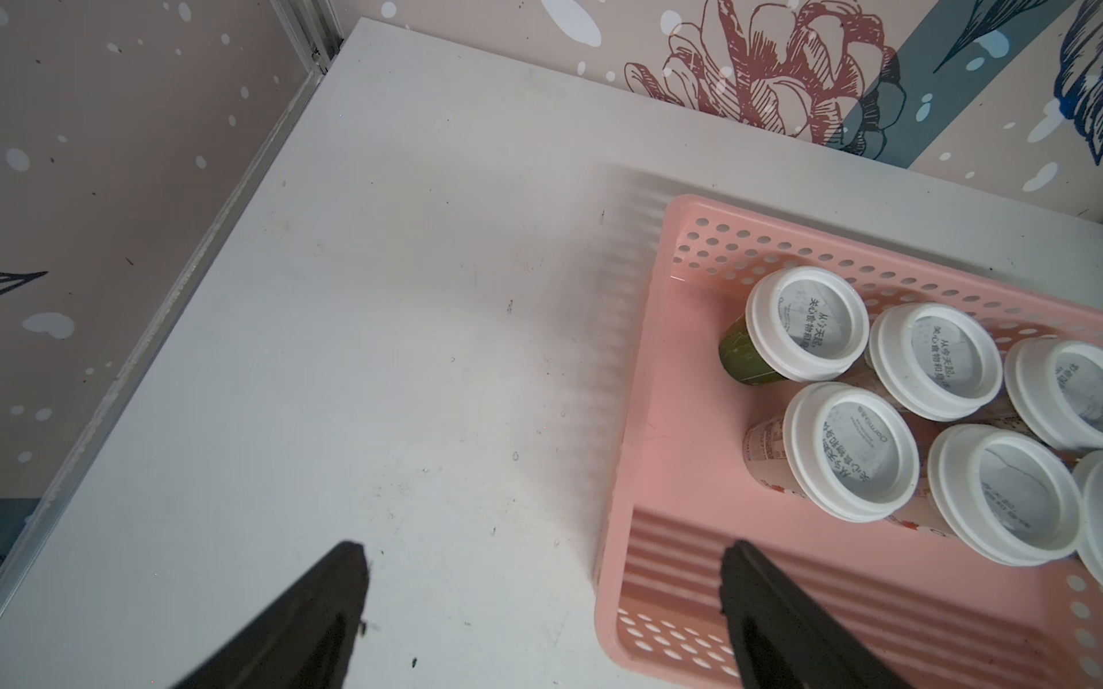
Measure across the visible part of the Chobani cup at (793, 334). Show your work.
True size ≈ 6.7 cm
Edge pixels: (790, 269), (796, 380)
Apparent size = √((796 - 790)² + (380 - 269)²) = 111 px
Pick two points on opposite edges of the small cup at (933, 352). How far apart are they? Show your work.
True size ≈ 7.4 cm
Edge pixels: (907, 410), (954, 308)
Apparent size = √((954 - 907)² + (410 - 308)²) = 112 px
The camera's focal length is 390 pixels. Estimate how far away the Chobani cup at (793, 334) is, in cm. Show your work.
Depth = focal length × true size / apparent size = 390 × 6.7 / 111 = 23.5 cm
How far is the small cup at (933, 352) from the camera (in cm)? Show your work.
Depth = focal length × true size / apparent size = 390 × 7.4 / 112 = 25.8 cm
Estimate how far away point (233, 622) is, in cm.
23.9
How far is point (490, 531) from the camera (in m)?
0.264
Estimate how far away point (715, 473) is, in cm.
28.4
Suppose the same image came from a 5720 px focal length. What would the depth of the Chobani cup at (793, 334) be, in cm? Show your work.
Depth = focal length × true size / apparent size = 5720 × 6.7 / 111 = 345.3 cm
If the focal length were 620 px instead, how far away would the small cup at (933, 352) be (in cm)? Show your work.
Depth = focal length × true size / apparent size = 620 × 7.4 / 112 = 41.0 cm
